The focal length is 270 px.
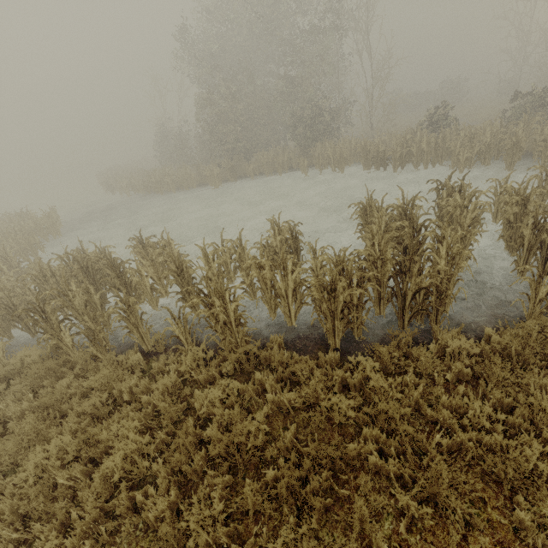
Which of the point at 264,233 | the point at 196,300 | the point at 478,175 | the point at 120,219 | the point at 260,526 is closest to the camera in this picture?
the point at 260,526

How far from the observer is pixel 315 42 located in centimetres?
2050

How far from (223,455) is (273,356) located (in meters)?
1.89

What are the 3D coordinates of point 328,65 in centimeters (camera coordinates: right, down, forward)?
(422, -1617, 2125)

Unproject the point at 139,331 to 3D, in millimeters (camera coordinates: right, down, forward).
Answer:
(-3142, 1346, 6383)

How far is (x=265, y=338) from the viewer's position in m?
6.23

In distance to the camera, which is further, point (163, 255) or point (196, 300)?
point (163, 255)

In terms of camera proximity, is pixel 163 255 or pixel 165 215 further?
pixel 165 215

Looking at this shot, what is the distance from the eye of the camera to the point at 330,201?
45.8 feet

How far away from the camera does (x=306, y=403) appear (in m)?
4.50

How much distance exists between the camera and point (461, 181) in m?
6.98

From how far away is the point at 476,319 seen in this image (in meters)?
5.54

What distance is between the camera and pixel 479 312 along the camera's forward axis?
570 cm

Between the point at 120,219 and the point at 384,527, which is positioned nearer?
the point at 384,527

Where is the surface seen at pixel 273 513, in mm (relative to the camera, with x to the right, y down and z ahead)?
(-5, 2931, 3355)

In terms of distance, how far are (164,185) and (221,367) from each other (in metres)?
24.0

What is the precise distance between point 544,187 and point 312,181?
12.2m

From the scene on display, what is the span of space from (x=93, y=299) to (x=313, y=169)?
1773cm

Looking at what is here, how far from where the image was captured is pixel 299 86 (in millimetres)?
21266

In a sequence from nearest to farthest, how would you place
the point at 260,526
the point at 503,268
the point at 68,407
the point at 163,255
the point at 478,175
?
the point at 260,526 < the point at 68,407 < the point at 503,268 < the point at 163,255 < the point at 478,175

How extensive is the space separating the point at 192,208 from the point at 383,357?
16486 mm
